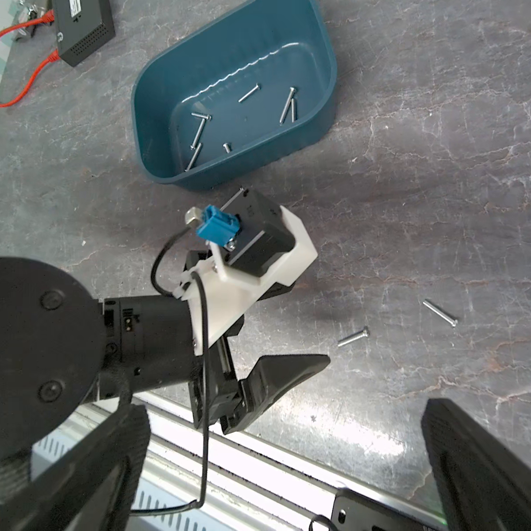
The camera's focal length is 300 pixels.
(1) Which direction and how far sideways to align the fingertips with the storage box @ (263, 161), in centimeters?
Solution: The lateral offset of the storage box @ (263, 161) from the gripper fingertips is 3.0 centimeters left.
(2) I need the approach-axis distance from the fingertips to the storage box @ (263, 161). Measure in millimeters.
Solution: To be level with the storage box @ (263, 161), the gripper must still advance 300 millimeters.
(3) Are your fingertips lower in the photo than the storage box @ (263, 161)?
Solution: Yes.
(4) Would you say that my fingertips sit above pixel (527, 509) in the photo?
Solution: Yes.
